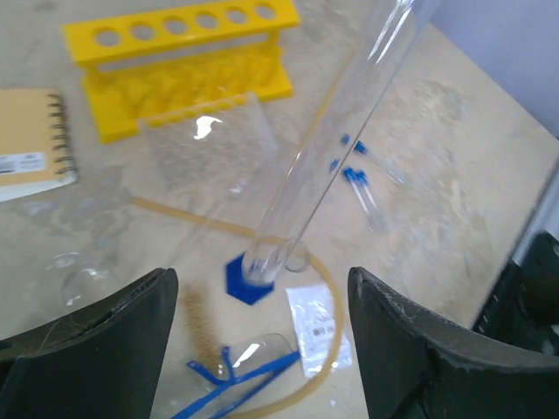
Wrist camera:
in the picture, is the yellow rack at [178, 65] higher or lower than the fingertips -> higher
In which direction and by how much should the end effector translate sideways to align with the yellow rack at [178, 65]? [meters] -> left by 0.102
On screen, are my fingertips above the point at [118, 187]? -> no
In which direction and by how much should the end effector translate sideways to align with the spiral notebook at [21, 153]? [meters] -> left by 0.248
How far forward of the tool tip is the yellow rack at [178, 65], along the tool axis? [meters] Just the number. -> 0.308
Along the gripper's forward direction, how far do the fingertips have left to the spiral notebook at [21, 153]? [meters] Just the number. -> 0.209
